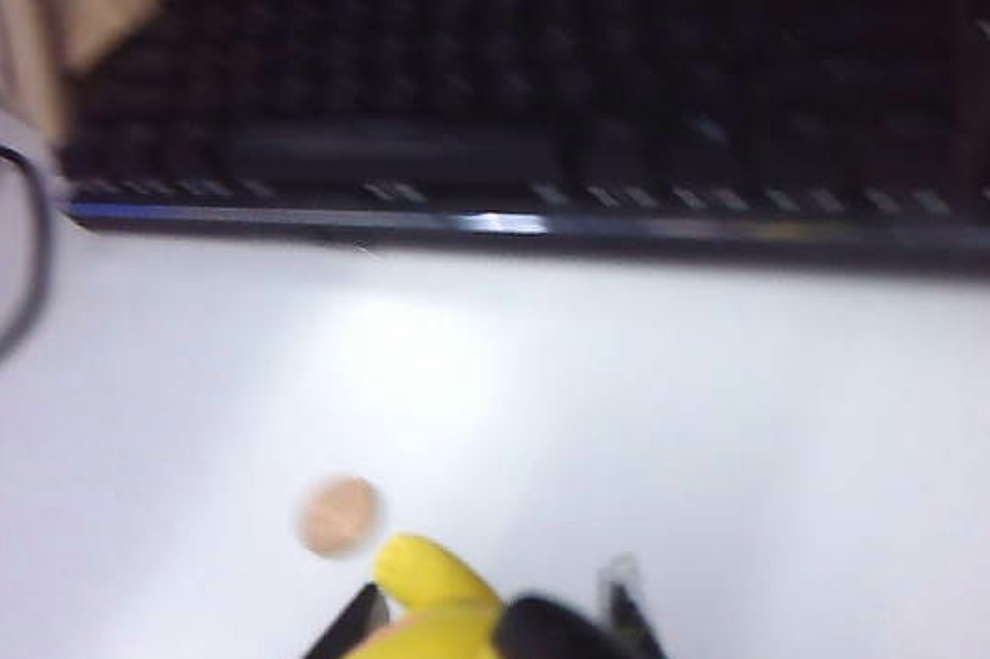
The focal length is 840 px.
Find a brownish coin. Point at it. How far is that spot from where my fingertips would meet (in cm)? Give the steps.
Where the fingertips would meet: at (493, 595), depth ≈ 9.6 cm
Brownish coin: at (341, 511), depth ≈ 21.2 cm
Ahead = object depth - fingertip depth = 21.2 - 9.6 = 11.6 cm
Right of the fingertips ≈ -4.9 cm
Down from the fingertips ≈ 2.4 cm
Total distance = √(ahead² + right² + down²) = √(11.6² + (-4.9)² + 2.4²) = 12.8 cm
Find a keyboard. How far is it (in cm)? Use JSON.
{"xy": [882, 77], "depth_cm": 21.5}
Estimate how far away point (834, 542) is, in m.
0.182
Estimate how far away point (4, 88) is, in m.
0.337
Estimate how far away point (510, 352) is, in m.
0.233
